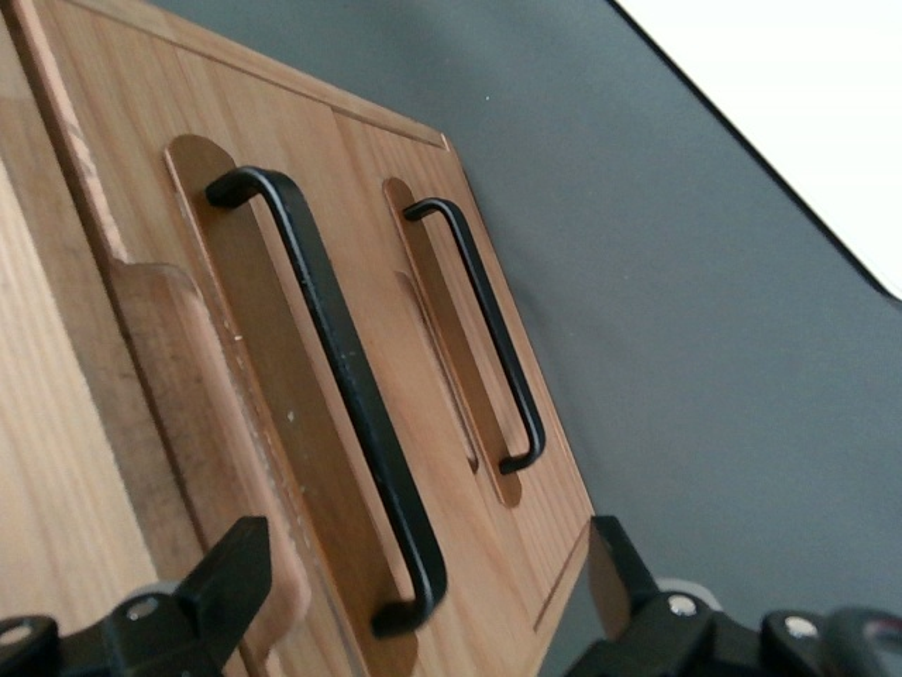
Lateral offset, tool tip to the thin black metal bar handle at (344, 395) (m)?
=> left by 0.029 meters
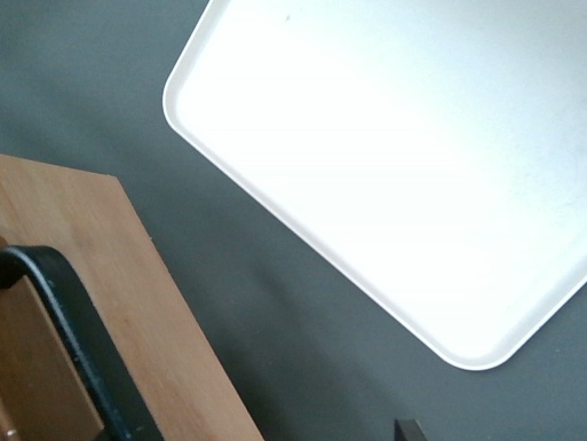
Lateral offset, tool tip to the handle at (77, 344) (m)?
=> left by 0.053 meters
